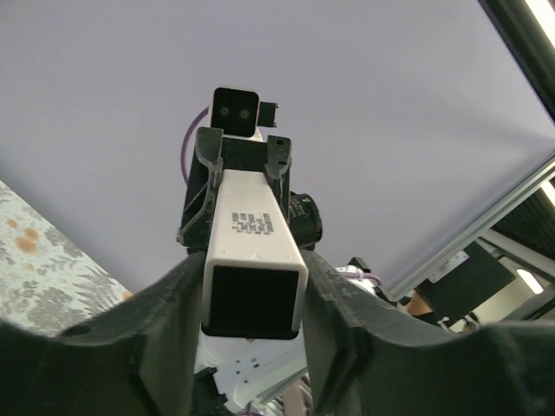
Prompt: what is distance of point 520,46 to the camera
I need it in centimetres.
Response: 250.8

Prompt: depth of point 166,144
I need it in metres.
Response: 0.780

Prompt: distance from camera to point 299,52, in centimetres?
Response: 75.0

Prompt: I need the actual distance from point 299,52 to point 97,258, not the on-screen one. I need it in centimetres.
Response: 62.8

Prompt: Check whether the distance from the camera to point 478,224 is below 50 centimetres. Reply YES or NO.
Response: NO.

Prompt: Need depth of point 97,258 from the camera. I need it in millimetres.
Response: 828

